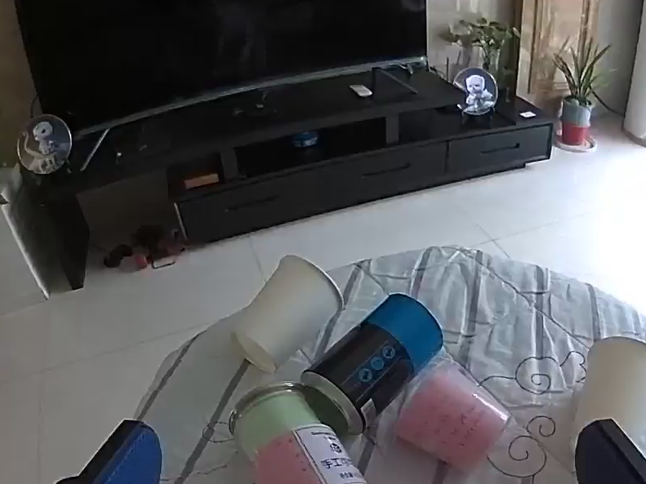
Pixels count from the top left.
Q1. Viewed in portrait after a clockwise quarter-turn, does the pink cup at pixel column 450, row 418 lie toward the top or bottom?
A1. bottom

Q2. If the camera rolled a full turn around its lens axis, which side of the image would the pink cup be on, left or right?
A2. right

